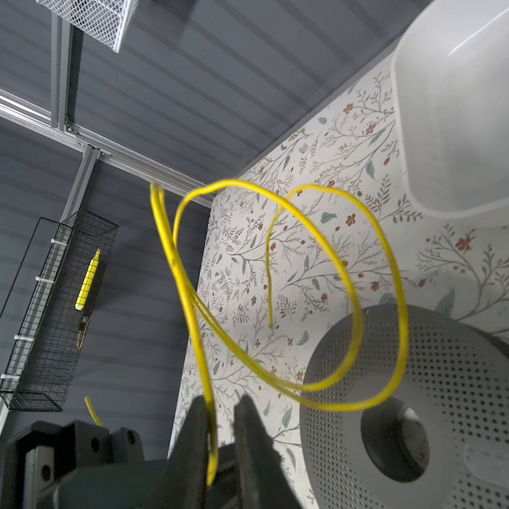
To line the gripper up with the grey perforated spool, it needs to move 17 centimetres to the right.
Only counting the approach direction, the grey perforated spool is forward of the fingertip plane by 4 centimetres.
